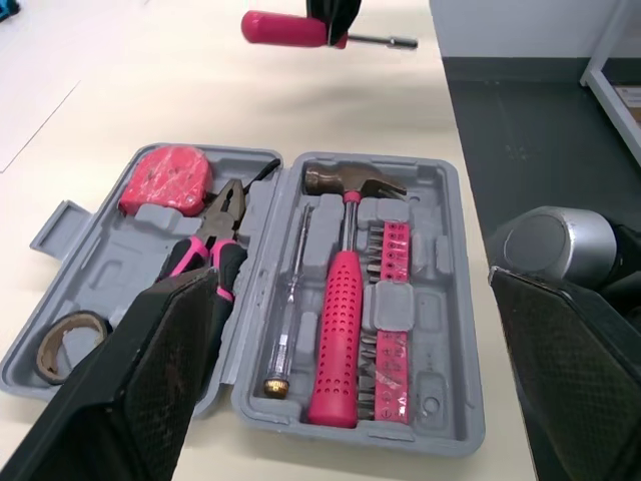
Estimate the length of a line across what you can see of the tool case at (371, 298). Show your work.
Real size ≈ 13.3 cm
Edge pixels: (237, 280), (472, 312)
Size in pixels = sqrt((472 - 237)^2 + (312 - 280)^2) = 237 px
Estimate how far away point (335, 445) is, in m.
0.195
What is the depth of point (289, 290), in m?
0.233
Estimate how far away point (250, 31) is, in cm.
28.0
